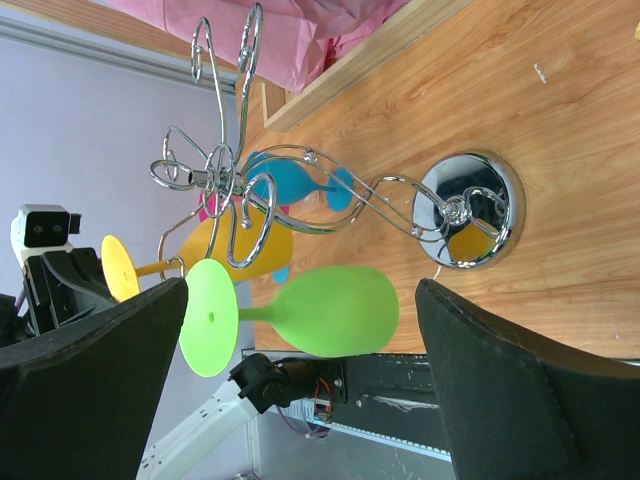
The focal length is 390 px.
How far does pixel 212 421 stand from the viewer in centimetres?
59.9

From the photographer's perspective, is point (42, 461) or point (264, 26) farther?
point (264, 26)

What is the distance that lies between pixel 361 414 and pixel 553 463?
0.600 metres

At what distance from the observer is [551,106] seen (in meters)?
0.402

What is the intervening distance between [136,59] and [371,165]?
711 millimetres

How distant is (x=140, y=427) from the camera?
111mm

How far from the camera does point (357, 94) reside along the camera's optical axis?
0.652 metres

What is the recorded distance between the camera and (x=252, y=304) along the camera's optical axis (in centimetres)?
94.3

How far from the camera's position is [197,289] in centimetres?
26.5

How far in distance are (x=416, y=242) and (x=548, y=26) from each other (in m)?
0.287

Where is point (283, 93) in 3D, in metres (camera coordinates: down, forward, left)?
(-0.307, 0.829, 0.072)

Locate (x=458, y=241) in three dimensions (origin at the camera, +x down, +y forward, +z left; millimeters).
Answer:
(5, 463, -168)

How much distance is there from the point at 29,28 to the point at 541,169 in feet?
3.394

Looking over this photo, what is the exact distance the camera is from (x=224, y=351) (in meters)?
0.234

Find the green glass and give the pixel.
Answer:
[325, 311]

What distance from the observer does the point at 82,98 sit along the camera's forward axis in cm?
88.6

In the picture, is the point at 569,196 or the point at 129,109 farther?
the point at 129,109

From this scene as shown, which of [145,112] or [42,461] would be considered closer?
[42,461]
